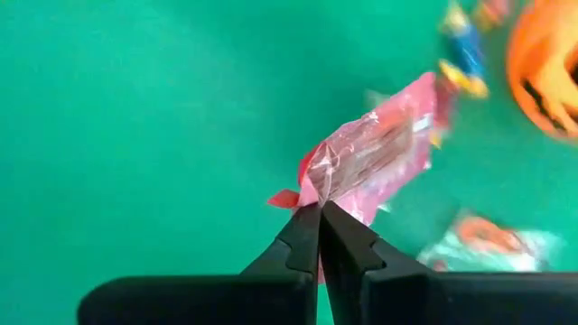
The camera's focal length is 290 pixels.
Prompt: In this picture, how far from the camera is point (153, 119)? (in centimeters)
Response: ~22 cm

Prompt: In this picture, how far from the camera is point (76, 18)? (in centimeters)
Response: ~21 cm

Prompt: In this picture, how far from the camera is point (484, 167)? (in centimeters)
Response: ~21 cm

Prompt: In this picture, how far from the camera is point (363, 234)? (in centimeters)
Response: ~8 cm

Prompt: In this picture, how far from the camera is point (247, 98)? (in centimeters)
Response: ~21 cm

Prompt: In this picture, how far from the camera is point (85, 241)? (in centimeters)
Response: ~23 cm

